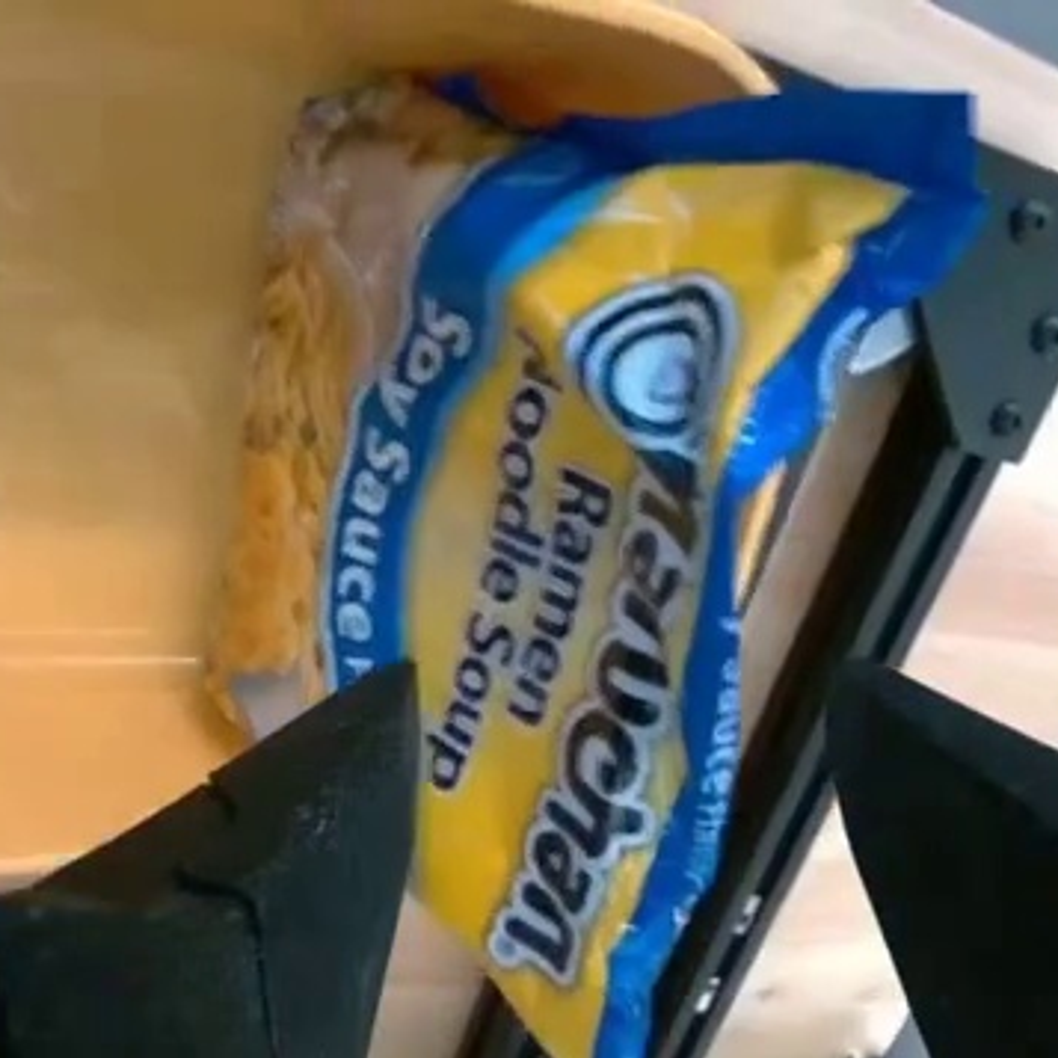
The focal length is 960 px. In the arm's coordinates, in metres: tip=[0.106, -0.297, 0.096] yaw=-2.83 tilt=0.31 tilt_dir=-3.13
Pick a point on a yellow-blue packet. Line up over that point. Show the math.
Yellow-blue packet: at (600, 641)
Spot straight below the gripper: (634, 692)
Gap right in the picture: about -0.002 m
Gap up in the picture: about 0.002 m
Picture right, in the arm's axes = (cos(yaw), sin(yaw)) = (cos(-2.83), sin(-2.83)) = (-0.952, -0.307)
Picture up, in the arm's axes = (-sin(yaw), cos(yaw)) = (0.307, -0.952)
Move = gap right * picture right + gap up * picture up = -0.002 * (-0.952, -0.307) + 0.002 * (0.307, -0.952) = (0.003, -0.001) m
Target = tip + move = (0.106, -0.297) + (0.003, -0.001) = (0.109, -0.298) m
Distance to move = sqrt(0.003^2 + (-0.001)^2) = 0.003 m
Lined up before moving (within 0.02 m)? 0.003 < 0.02, so yes
